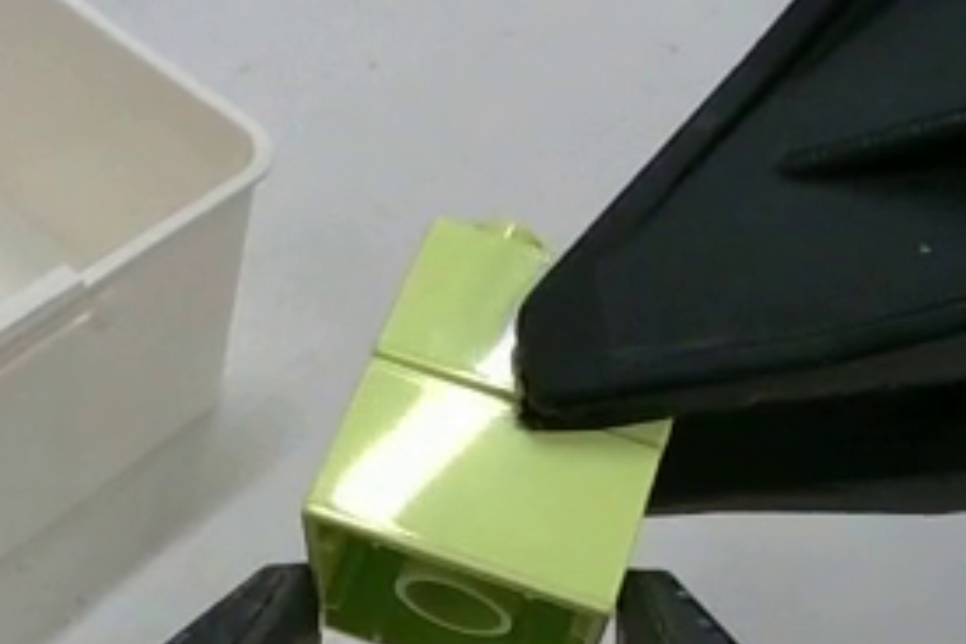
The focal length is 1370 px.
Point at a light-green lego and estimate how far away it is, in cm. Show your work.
Pixel: (474, 533)
Edges: (353, 398), (642, 517)
Span in the image = √((642 - 353)² + (517 - 398)²) = 313 px
Physical span ≈ 3.1 cm
Depth = focal length × physical span / span in the image = 1370 × 3.1 / 313 = 13.6 cm
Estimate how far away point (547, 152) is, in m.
0.49
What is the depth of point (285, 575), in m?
0.14
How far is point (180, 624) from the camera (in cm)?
35.4
